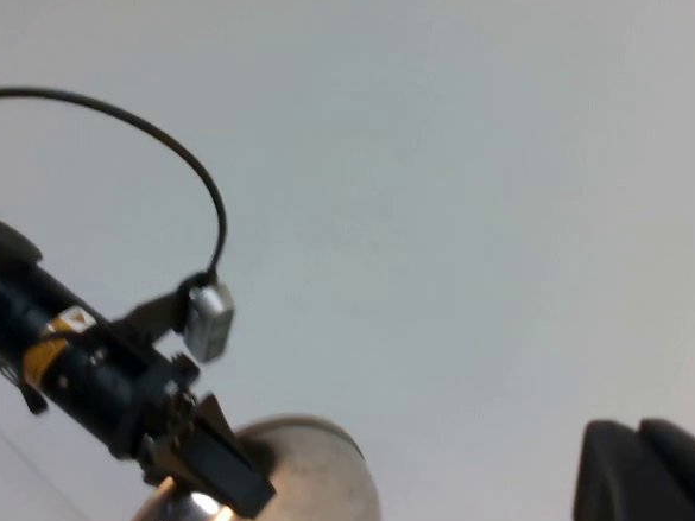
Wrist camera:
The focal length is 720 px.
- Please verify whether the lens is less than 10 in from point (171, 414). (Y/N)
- N.
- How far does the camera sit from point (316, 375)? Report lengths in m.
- The z-distance from the camera to point (316, 375) is 0.711 m.
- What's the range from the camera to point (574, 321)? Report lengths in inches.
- The distance from the camera to point (574, 321) is 23.2 in.
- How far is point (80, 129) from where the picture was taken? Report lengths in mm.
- In camera coordinates, point (80, 129) has a depth of 808 mm.
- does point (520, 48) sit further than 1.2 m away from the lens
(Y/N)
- N.
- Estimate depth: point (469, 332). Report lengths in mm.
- Point (469, 332) is at a depth of 635 mm.
